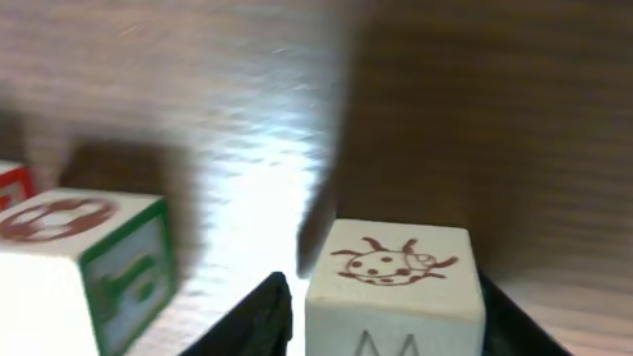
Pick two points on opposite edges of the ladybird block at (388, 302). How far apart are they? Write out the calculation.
True span ≈ 3.1 cm
Opposite edges: (306, 302), (483, 302)
Span in the image = 483 − 306 = 177 px
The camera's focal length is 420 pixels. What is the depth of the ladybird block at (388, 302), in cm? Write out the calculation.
Distance from the camera = focal length × true span / span in the image = 420 × 3.1 / 177 = 7.4 cm
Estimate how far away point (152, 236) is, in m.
0.10
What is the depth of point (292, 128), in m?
0.09
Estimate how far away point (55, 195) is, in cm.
9.9
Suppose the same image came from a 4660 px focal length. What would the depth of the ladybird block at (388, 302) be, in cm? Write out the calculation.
Distance from the camera = focal length × true span / span in the image = 4660 × 3.1 / 177 = 81.6 cm
